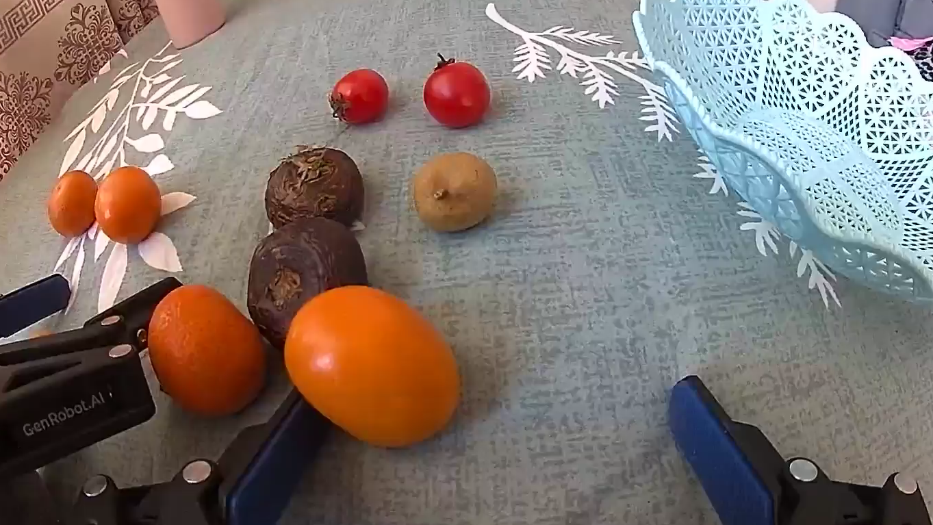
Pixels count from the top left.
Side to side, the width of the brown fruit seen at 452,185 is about 1 inch.
